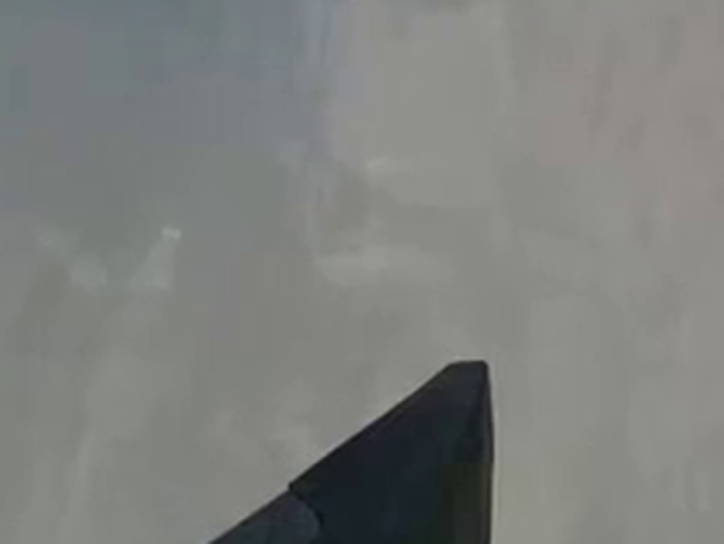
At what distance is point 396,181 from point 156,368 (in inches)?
2.21

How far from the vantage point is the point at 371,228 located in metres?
0.196

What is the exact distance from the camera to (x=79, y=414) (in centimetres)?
18.8

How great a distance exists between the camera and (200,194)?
0.205 m

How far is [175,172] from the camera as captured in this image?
0.208m

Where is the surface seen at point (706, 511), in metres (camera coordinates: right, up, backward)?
(0.058, -0.041, -0.164)

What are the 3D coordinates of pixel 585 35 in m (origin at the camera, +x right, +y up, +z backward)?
(0.048, 0.051, -0.210)

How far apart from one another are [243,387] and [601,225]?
72 millimetres

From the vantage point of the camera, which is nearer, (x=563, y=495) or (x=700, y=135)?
(x=563, y=495)

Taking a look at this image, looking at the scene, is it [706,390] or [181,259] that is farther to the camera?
[181,259]

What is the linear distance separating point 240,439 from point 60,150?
0.073m

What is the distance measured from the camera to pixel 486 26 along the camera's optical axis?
21.4 cm

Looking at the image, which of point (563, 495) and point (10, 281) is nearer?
point (563, 495)

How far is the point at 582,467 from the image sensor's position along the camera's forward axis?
0.170 metres

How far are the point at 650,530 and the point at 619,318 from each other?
39 mm

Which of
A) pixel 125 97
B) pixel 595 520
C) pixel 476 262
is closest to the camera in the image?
pixel 595 520

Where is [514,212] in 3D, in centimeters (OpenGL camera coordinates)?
(3.0, 1.2, -19.4)

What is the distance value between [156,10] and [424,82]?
0.202ft

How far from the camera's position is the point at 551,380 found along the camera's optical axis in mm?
178

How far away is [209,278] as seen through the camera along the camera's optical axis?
7.73 inches

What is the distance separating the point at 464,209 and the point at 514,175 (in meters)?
0.012

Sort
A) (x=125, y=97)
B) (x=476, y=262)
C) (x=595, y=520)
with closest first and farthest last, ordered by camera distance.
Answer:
(x=595, y=520), (x=476, y=262), (x=125, y=97)

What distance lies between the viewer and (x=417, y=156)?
7.95 inches
